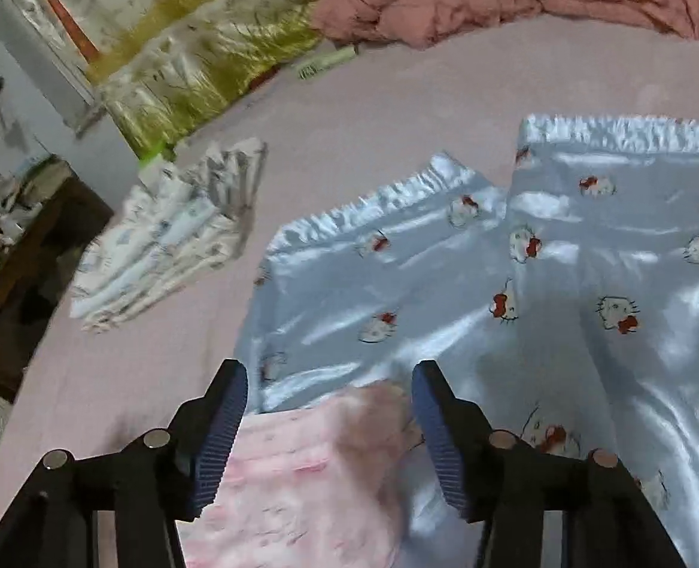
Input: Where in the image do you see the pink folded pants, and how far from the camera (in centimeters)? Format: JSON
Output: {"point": [294, 492], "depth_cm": 17.4}
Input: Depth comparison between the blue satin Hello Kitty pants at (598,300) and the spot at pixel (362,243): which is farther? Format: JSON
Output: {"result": "spot at pixel (362,243)"}
